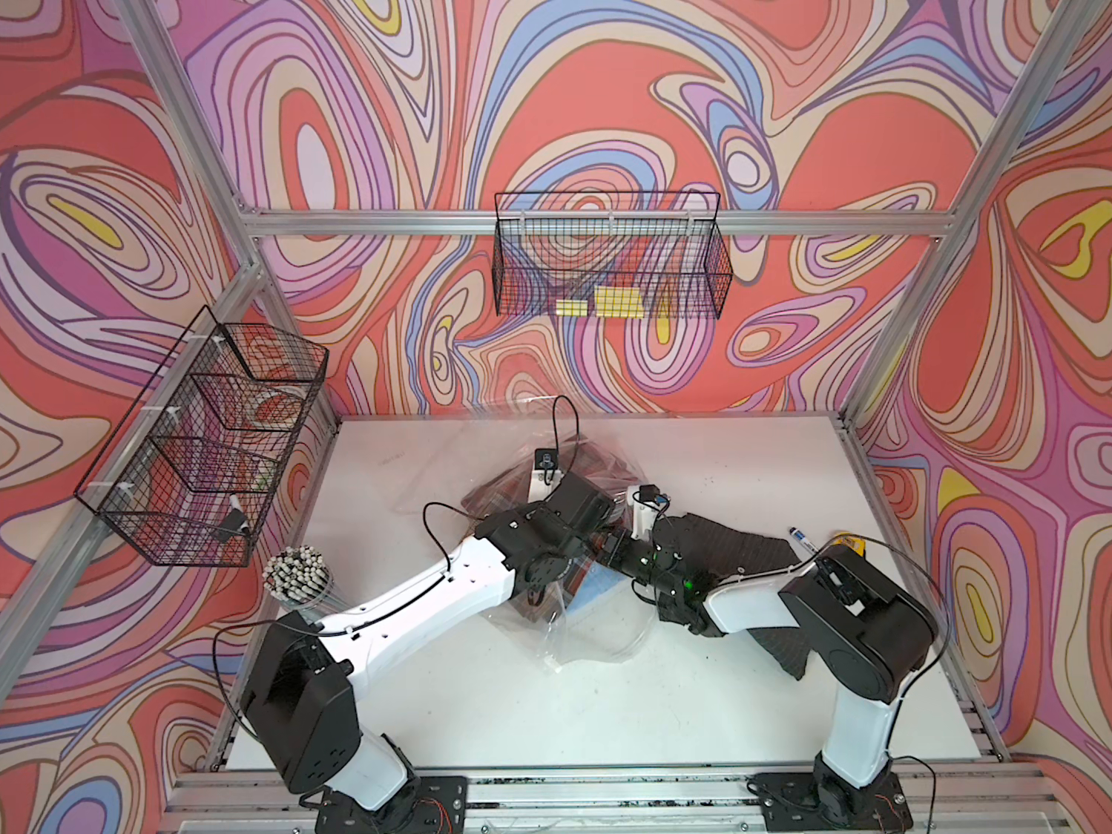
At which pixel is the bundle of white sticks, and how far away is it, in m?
(293, 573), 0.773 m
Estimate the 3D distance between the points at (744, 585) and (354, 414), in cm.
96.5
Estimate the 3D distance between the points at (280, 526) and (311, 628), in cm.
70.9
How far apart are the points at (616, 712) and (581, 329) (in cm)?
71.4
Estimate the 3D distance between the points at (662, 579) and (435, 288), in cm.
68.4
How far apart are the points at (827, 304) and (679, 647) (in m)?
0.72
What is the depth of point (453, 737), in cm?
85.4
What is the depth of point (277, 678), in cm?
43.8
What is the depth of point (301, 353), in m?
0.87
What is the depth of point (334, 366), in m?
1.16
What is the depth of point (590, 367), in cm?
117.6
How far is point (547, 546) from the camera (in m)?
0.56
